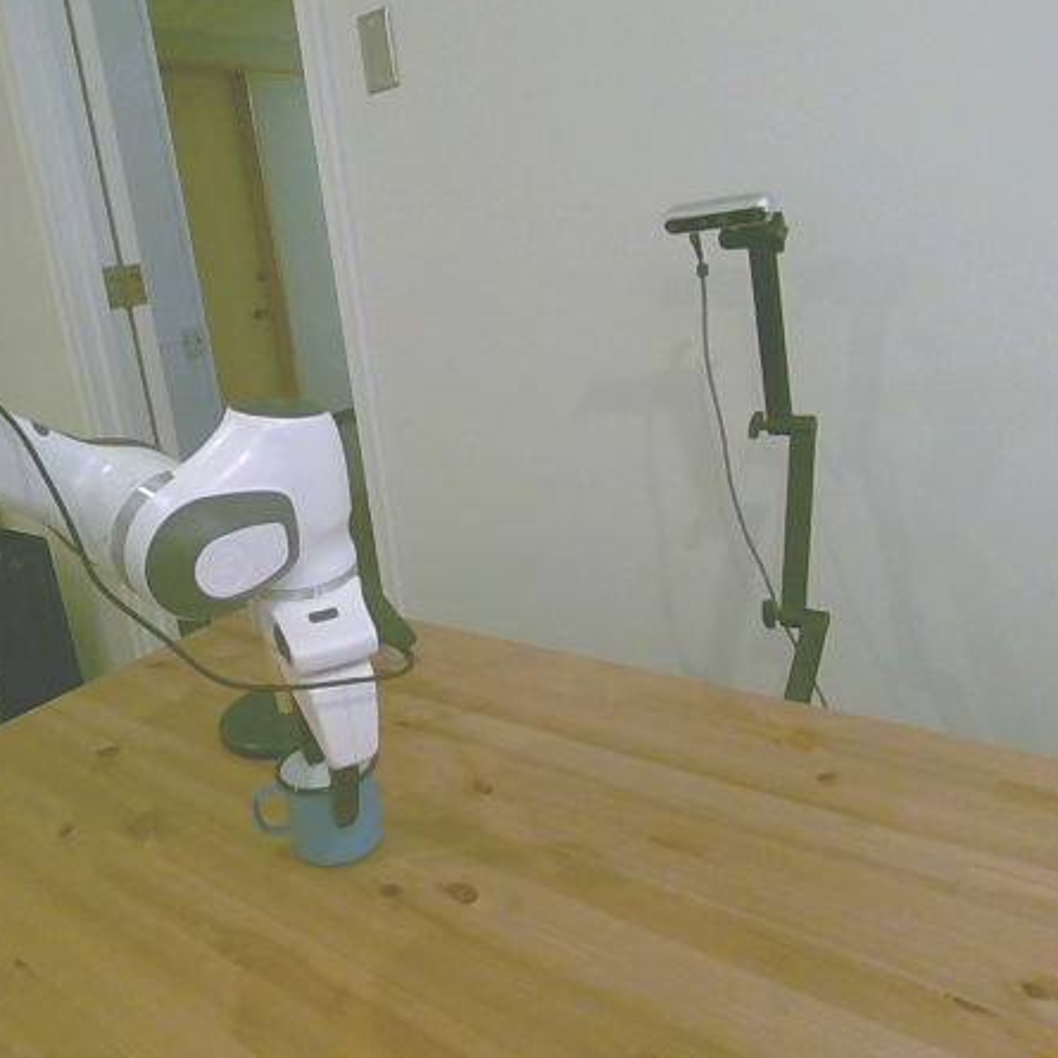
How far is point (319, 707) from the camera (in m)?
0.65
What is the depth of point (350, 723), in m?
0.66
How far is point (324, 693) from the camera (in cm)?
65.4
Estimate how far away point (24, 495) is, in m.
0.63
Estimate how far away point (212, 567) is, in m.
0.60
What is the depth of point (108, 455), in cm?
67.3
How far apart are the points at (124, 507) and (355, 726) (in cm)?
22.0
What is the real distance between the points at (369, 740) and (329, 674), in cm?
5.8
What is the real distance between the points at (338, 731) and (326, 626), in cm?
7.3
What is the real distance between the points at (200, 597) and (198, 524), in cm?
4.9
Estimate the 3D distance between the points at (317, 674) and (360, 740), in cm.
5.9
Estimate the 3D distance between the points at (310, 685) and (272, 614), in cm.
6.0
